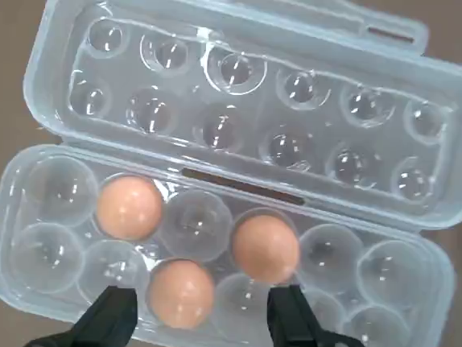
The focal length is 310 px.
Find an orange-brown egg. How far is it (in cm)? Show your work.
Location: (129, 204)
Edges: (96, 208), (162, 208)
Size in pixels = 162 - 96 = 66 px
Actual size ~ 4.0 cm
Distance from the camera = focal length * actual size / size in pixels = 310 * 4.0 / 66 = 18.8 cm
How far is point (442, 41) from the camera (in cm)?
21.8
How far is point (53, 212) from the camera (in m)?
0.218
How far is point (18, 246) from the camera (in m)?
0.210
